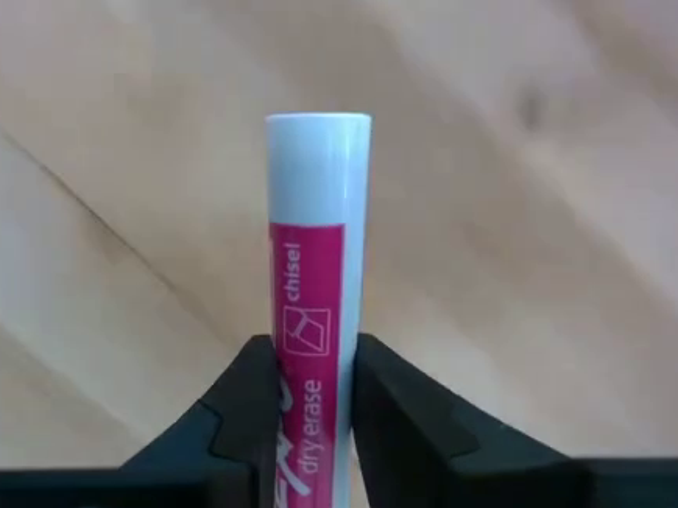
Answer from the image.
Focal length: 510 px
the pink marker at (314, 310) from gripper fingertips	2.4 centimeters
